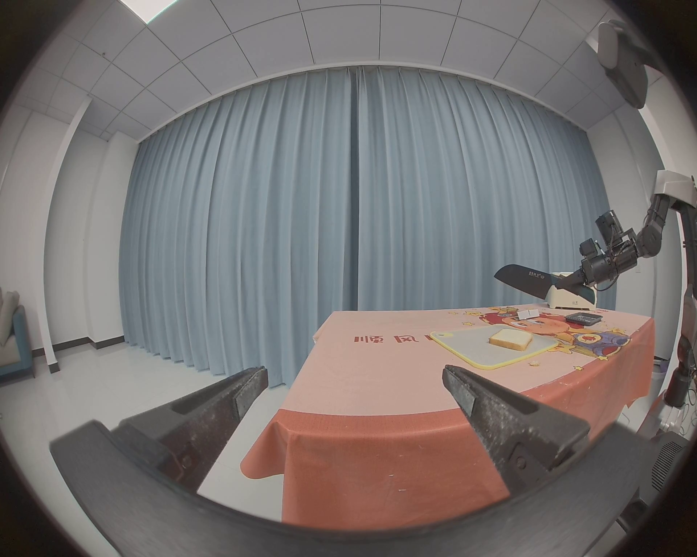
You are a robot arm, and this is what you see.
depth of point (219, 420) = 0.05 meters
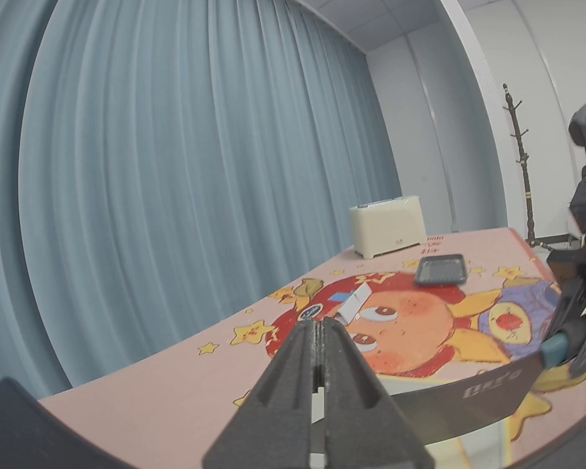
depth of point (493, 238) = 0.51 meters
